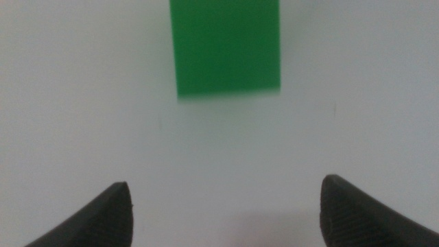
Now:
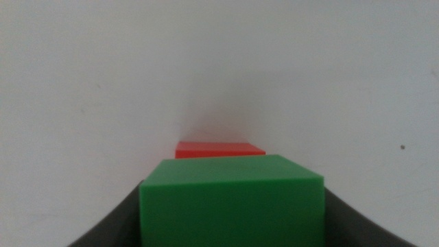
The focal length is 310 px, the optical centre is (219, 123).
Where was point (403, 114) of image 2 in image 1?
out of view
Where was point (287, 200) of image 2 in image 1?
moved
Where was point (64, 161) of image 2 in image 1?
out of view
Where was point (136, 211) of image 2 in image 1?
on the gripper
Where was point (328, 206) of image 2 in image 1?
on the gripper
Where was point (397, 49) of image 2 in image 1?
out of view
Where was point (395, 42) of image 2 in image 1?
out of view
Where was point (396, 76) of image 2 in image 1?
out of view
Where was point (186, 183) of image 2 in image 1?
moved
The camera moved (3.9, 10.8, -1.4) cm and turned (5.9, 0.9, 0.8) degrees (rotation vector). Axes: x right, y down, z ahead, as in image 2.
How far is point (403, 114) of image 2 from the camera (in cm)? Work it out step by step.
Same point in image 1: out of view, so can't triangulate
Estimated depth ≈ 23.0 cm
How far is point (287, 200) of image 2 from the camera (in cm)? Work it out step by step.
Same point in image 1: it moved, so can't triangulate
Estimated depth ≈ 10.1 cm
